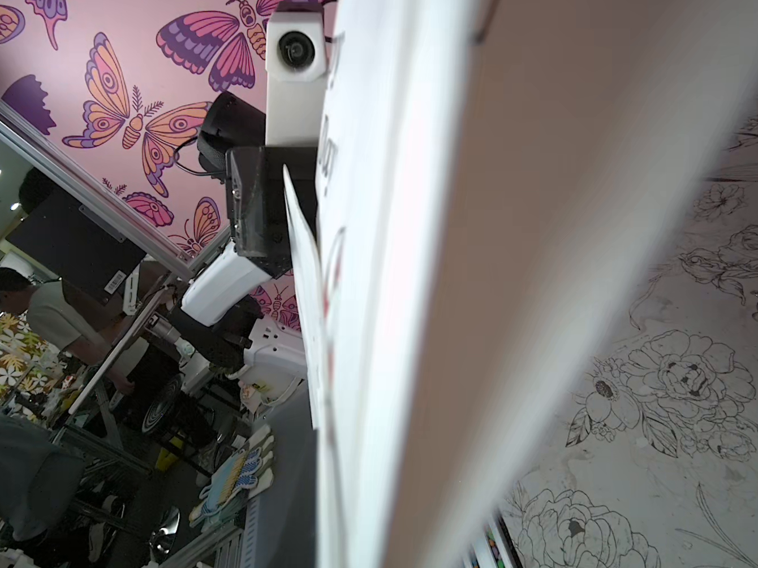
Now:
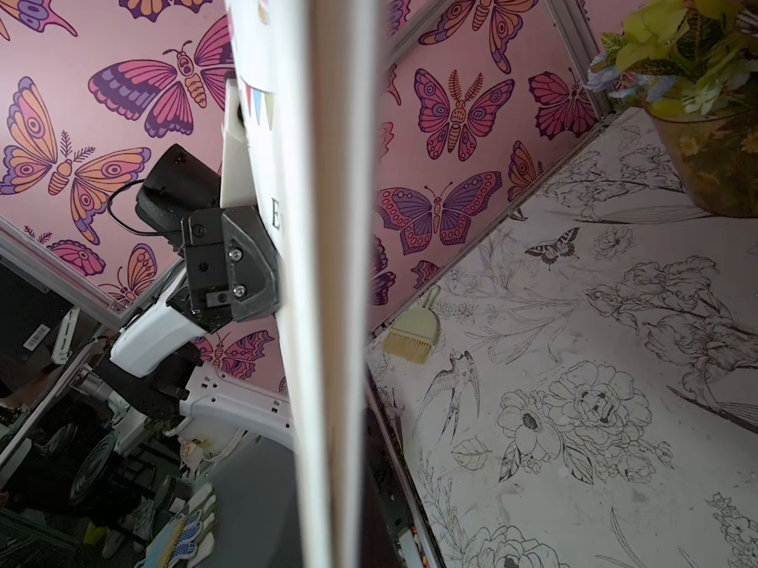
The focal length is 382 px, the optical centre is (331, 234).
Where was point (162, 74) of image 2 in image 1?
[225, 25]
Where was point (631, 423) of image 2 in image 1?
[728, 398]
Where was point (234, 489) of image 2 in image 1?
[291, 432]
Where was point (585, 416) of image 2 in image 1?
[671, 388]
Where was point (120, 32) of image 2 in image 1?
out of view
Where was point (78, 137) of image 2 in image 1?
[148, 91]
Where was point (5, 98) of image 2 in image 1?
[83, 54]
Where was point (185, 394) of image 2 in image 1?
[248, 343]
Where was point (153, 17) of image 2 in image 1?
out of view
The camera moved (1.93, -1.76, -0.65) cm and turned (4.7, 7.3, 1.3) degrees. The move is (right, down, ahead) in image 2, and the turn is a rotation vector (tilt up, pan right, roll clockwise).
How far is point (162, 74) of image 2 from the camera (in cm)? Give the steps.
Match in image 1: (225, 25)
Lens distortion: small, but non-square pixels can throw off triangulation
Depth ≈ 65.2 cm
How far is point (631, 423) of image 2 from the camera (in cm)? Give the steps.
Match in image 1: (728, 398)
Lens distortion: small, but non-square pixels can throw off triangulation
Depth ≈ 43.5 cm
